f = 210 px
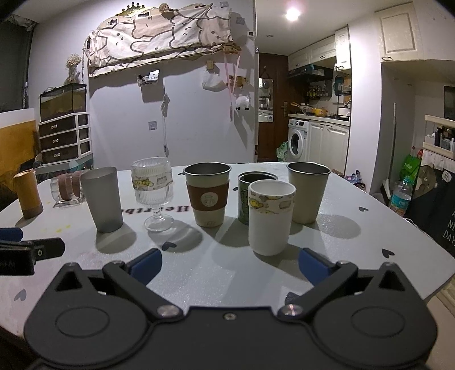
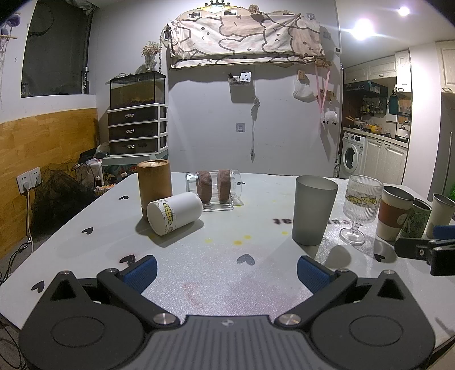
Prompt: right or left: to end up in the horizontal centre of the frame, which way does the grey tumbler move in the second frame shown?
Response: left

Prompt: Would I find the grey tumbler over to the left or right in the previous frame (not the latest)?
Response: left

